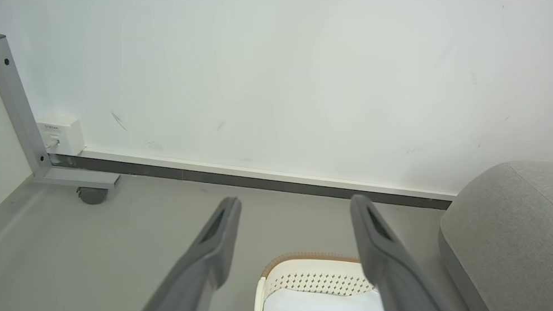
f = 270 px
Compute the depth of the surface at (83, 48) in camera coordinates.

roughly 65 centimetres

Compute the depth of the surface at (146, 205) in camera coordinates.

roughly 74 centimetres

Compute the depth of the surface at (271, 151) in camera coordinates.

roughly 80 centimetres

Compute the depth of the surface at (156, 59) in camera coordinates.

roughly 67 centimetres

Compute the depth of the surface at (491, 183) in camera coordinates.

roughly 55 centimetres

Compute the depth of the surface at (482, 29) in camera coordinates.

roughly 63 centimetres

How far back from the lens is the surface at (81, 75)?

roughly 69 centimetres

